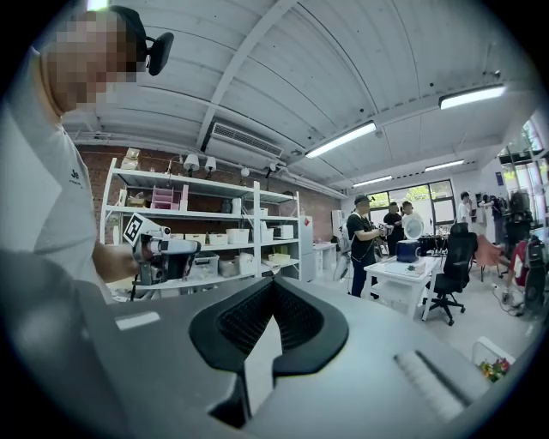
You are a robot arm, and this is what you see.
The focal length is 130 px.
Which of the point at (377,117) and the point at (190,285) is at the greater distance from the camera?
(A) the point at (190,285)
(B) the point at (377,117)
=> B
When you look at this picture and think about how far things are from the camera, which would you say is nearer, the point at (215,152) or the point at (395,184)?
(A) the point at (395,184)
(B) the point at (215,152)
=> B
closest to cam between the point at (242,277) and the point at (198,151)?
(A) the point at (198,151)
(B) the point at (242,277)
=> B
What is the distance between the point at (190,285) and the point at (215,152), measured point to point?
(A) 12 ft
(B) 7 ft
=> B
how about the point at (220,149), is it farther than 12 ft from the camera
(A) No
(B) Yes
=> A
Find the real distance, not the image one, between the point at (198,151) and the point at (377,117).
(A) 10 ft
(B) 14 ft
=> A
